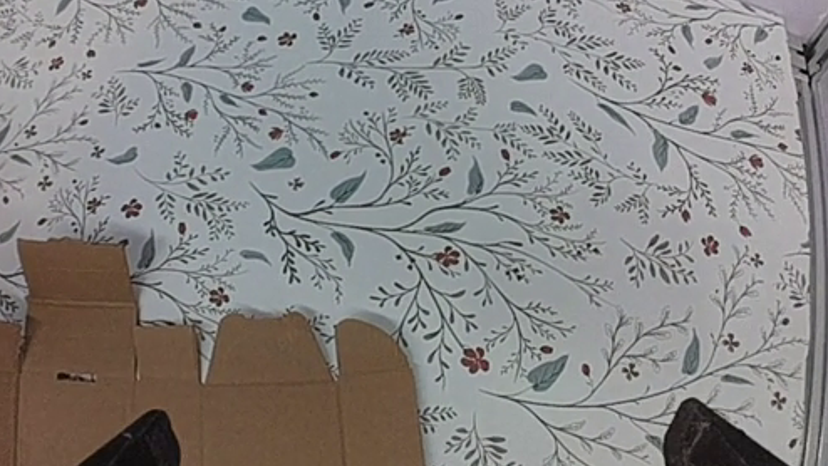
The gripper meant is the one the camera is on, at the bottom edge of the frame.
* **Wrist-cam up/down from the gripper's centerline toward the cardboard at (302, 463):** down
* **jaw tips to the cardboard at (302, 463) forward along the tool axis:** 14 cm
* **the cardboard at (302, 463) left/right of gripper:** left
